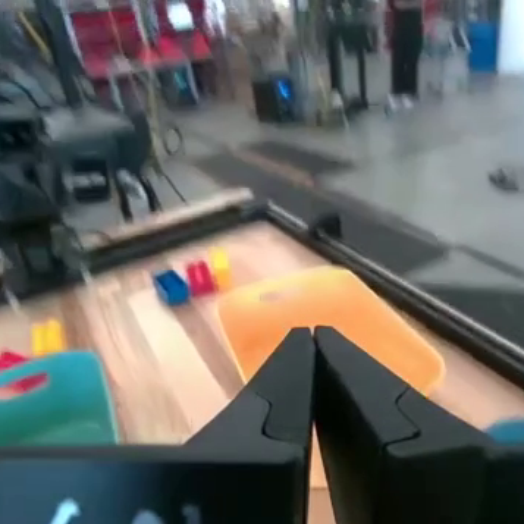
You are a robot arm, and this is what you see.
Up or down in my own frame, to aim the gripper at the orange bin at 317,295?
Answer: It's down.
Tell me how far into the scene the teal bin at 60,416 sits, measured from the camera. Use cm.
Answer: It's about 43.9 cm away.
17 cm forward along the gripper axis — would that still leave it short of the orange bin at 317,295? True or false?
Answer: True.
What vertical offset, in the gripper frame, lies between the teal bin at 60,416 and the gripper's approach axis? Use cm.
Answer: You need 23.1 cm down.
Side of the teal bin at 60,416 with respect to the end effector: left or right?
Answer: I'm going with left.
